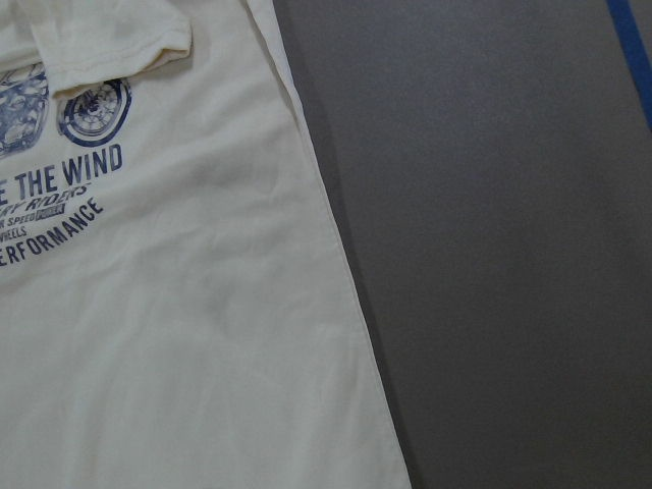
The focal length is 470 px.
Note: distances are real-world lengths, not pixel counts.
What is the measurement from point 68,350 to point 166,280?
6.8cm

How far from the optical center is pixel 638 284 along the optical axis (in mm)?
213

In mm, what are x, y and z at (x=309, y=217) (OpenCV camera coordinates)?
(-10, -14, 250)

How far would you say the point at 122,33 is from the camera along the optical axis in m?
0.29

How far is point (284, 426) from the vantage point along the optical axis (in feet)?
0.76

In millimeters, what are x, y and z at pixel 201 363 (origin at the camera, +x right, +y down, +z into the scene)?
(-66, 63, 245)

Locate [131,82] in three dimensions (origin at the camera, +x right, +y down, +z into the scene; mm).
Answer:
(-121, -100, 291)

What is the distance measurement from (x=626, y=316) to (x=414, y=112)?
141 millimetres

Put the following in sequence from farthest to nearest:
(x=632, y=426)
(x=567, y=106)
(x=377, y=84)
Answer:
(x=377, y=84) > (x=567, y=106) > (x=632, y=426)

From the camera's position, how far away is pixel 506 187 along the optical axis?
0.765 ft

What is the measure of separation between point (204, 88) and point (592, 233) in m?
0.22

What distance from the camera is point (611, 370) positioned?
20.8 cm

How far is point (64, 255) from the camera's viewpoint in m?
0.27

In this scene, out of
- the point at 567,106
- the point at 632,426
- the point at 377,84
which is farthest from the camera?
the point at 377,84

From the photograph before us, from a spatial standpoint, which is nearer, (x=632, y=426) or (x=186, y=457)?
(x=632, y=426)

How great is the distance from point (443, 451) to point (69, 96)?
0.982ft

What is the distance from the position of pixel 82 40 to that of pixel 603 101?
0.31 metres

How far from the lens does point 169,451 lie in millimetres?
240

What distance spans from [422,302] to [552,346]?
2.42 inches

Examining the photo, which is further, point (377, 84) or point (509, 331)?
point (377, 84)

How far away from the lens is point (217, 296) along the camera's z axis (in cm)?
25.1

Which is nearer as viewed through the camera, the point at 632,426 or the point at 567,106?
the point at 632,426

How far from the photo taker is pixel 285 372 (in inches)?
9.28
